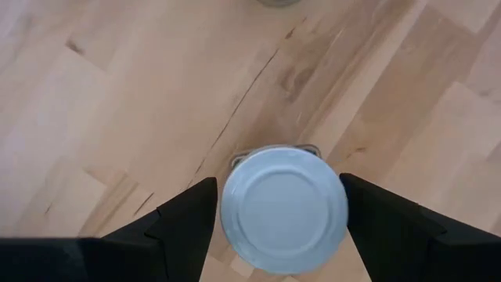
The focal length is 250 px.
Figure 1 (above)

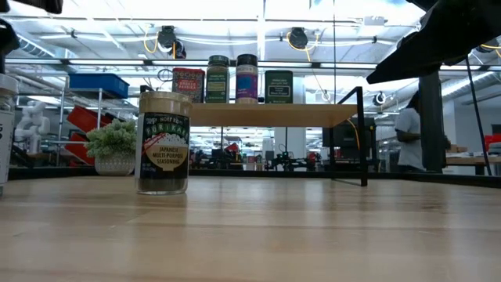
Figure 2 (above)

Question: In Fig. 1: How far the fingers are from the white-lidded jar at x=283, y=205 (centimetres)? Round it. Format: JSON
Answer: {"answer_cm": 2}

